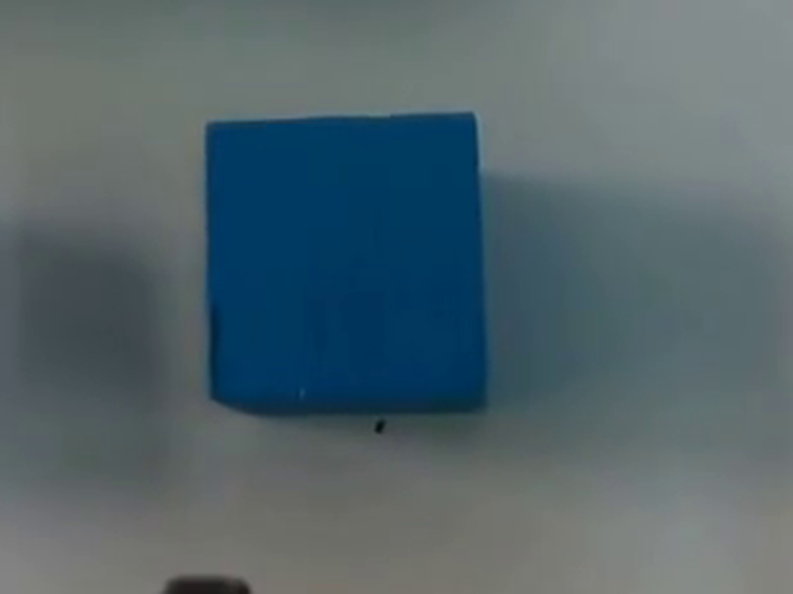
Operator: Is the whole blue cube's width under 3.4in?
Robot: yes
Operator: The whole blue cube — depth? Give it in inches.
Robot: I'd estimate 11.0in.
